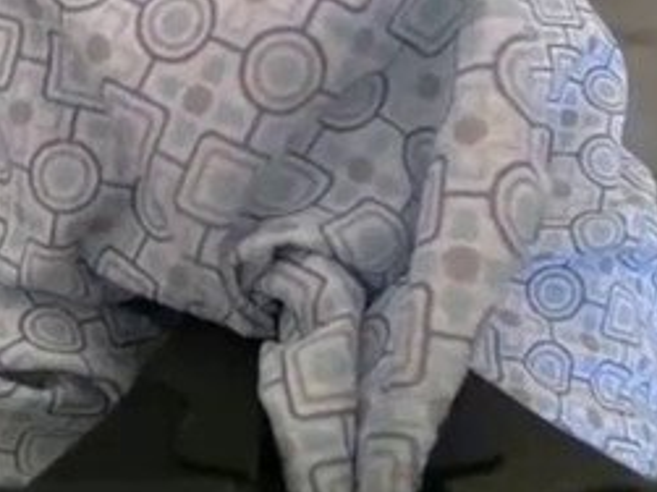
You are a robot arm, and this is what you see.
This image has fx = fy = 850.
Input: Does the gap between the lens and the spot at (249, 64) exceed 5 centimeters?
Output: yes
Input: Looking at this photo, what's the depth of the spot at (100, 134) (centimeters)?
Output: I'd estimate 9.2 centimeters.
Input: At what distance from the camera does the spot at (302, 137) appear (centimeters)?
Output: Estimated at 9.1 centimeters.
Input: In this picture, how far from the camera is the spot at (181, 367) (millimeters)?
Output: The camera is 77 millimeters from the spot at (181, 367).
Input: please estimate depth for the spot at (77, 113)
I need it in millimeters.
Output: It's roughly 93 millimeters from the lens.
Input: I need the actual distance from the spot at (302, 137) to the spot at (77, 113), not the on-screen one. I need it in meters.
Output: Around 0.026 meters.
